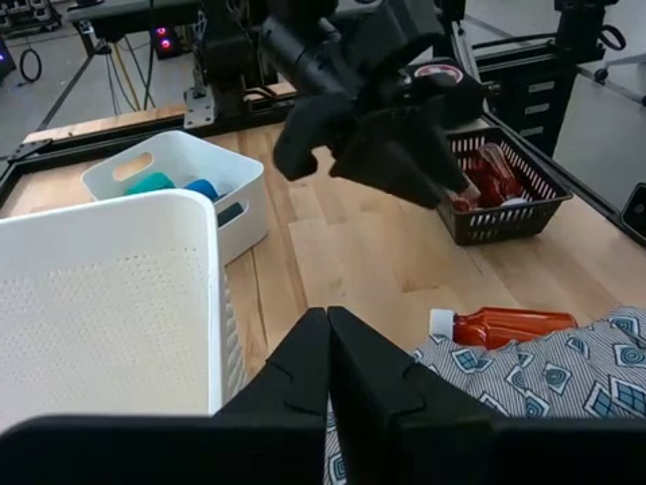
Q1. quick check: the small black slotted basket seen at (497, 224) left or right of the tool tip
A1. Right.

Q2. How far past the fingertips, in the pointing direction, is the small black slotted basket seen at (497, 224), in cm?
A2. 31.4cm.

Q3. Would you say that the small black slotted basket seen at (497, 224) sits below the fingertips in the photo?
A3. Nope.

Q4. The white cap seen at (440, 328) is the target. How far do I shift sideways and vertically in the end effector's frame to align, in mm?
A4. Right: 110mm, down: 122mm.

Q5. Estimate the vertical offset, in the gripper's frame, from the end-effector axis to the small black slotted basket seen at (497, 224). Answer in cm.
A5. Down: 7.0cm.

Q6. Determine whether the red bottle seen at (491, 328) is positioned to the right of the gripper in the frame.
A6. Yep.

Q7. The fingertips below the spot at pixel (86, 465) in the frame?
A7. Nope.

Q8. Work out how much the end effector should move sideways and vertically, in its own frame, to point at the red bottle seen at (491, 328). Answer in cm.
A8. Right: 14.8cm, down: 11.9cm.

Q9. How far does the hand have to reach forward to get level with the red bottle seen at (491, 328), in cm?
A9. 19.9cm.

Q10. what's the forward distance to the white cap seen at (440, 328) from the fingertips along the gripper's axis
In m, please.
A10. 0.204m.

